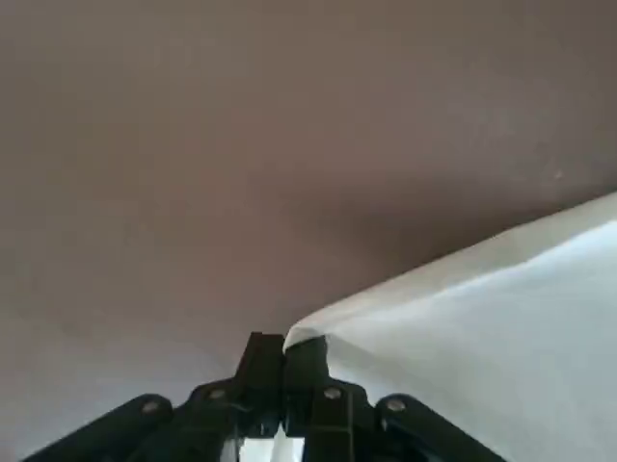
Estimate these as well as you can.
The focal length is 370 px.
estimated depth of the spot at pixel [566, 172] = 16 centimeters
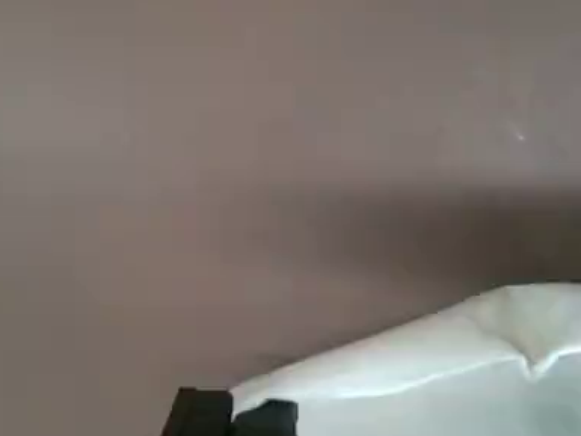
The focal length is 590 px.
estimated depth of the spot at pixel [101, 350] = 25 centimeters
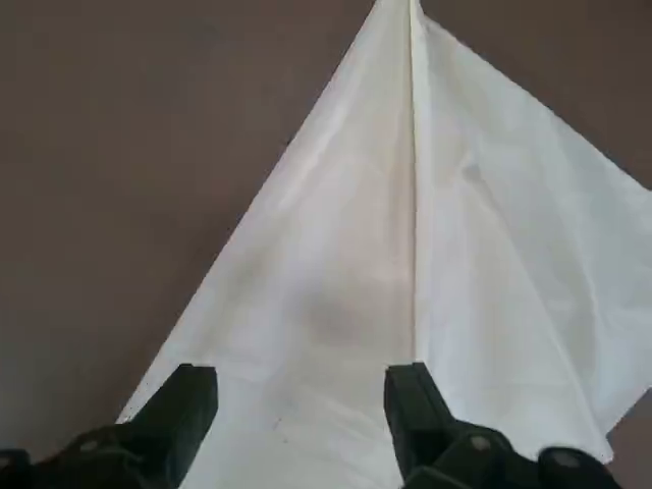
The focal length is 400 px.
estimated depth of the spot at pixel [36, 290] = 35 centimeters
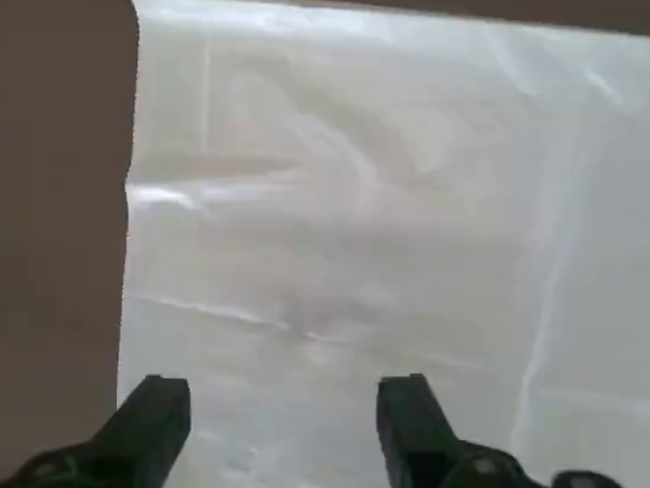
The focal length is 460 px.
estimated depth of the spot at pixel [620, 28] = 44 centimeters
